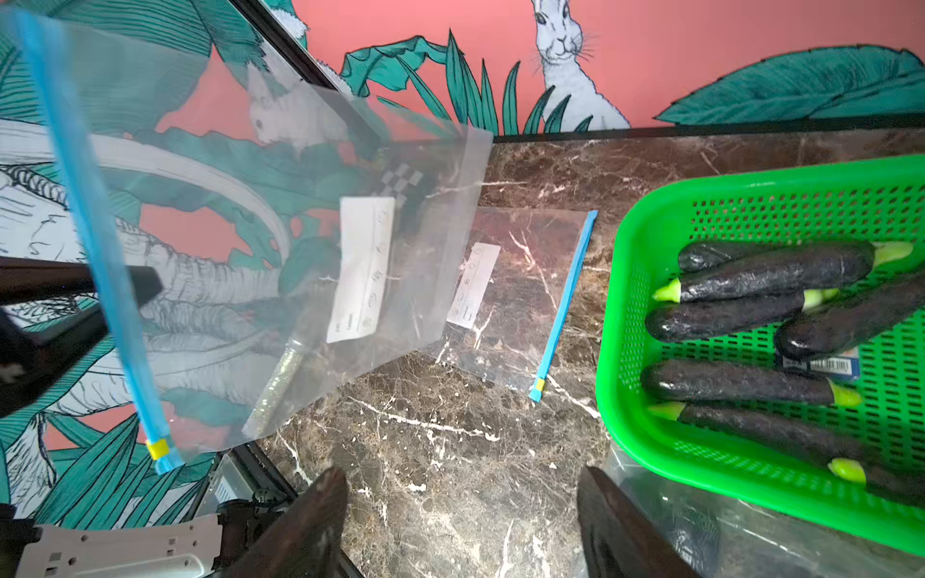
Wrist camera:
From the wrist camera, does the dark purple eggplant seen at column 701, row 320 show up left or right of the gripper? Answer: The dark purple eggplant seen at column 701, row 320? right.
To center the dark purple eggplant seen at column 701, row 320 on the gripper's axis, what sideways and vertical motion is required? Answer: The gripper should go 9.7 in right and 3.1 in down.
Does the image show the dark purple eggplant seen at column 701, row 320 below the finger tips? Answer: Nope.
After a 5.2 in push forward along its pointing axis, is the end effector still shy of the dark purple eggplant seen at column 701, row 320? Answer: Yep
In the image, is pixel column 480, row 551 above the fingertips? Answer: Nope.
